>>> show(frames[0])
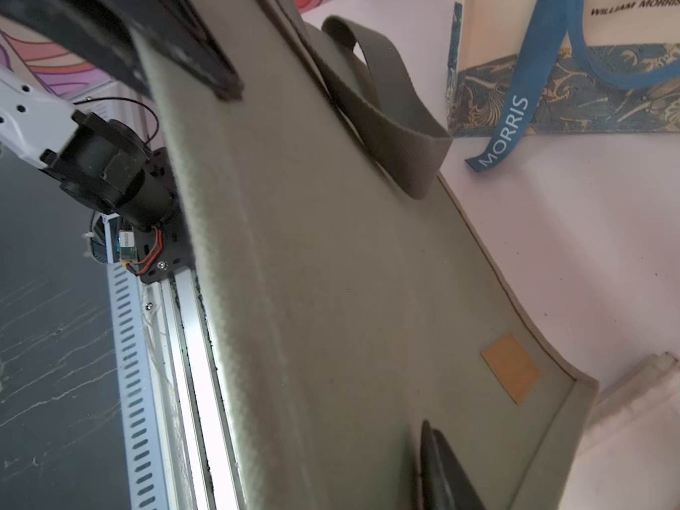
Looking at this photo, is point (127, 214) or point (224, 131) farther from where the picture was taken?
Point (127, 214) is the farther one.
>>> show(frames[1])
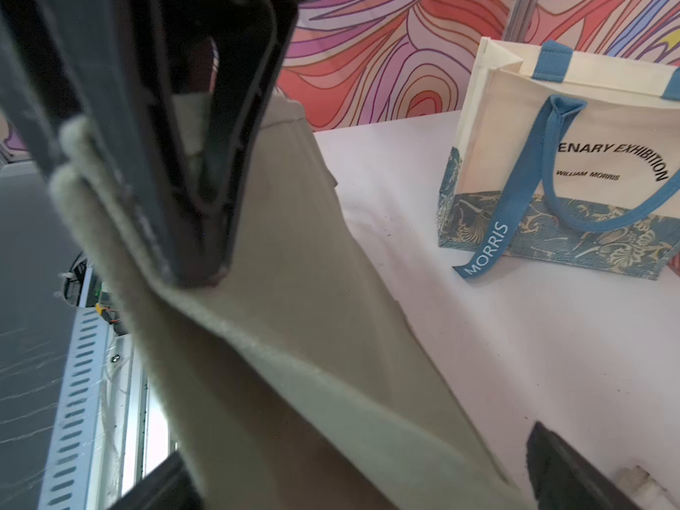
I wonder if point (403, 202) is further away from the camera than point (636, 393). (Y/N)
Y.
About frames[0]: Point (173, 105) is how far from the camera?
Somewhere near 8.0 cm.
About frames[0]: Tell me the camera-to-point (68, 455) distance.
That's 41.6 cm.
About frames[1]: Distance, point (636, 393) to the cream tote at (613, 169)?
26.6 cm
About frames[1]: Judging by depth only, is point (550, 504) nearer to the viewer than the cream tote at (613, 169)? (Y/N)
Y.
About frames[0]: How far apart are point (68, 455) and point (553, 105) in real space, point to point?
Somewhere around 69.2 cm.
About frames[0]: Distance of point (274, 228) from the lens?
Roughly 8.1 cm.
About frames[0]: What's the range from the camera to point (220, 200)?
The depth is 7.4 cm.
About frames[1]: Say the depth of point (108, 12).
5.9 cm, roughly.
